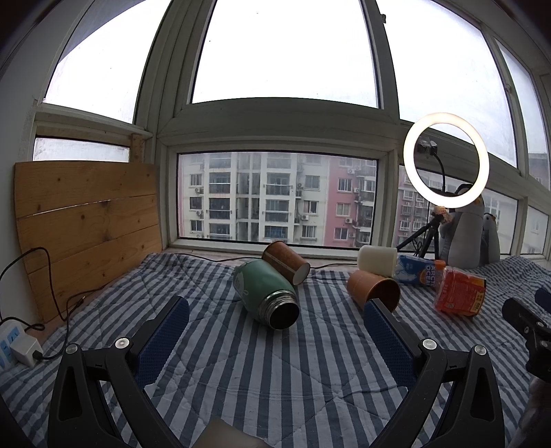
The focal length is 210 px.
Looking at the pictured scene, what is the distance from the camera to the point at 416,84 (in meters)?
0.479

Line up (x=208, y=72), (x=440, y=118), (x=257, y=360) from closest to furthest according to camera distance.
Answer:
1. (x=257, y=360)
2. (x=440, y=118)
3. (x=208, y=72)

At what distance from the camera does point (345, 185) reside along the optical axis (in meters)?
0.614

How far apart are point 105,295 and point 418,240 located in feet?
2.596

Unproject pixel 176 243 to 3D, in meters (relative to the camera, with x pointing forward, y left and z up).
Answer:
(0.648, 0.333, -0.029)

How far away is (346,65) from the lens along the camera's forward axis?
0.484m

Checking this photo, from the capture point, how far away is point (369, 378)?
18.5cm

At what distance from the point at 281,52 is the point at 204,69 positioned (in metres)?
0.261

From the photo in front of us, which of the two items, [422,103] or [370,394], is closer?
[370,394]

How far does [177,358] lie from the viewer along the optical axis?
7.98 inches

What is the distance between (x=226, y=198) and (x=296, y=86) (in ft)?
1.358

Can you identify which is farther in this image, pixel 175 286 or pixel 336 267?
pixel 336 267

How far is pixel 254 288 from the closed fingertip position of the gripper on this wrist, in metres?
0.170

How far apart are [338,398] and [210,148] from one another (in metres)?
0.662

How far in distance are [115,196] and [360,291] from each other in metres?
0.565

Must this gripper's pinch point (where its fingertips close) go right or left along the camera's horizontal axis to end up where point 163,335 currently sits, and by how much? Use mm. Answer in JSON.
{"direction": "left", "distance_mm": 50}

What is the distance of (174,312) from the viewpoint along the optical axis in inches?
3.54

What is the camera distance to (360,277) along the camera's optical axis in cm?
34.9

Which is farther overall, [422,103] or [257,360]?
[422,103]

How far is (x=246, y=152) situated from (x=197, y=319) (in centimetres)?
49.7

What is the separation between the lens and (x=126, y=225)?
442 millimetres

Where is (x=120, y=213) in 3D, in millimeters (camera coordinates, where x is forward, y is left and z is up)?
(419, 386, 52)

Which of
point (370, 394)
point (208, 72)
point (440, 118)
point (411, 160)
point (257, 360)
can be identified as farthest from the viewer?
point (208, 72)

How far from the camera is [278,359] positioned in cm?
22.5

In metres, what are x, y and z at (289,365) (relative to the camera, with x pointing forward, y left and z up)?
(0.214, -0.015, -0.153)

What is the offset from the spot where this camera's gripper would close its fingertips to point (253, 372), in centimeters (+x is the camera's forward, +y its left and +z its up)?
(7.0, 2.6, -11.9)

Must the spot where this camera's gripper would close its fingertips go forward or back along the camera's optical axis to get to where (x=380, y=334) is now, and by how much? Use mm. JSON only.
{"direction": "back", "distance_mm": 44}
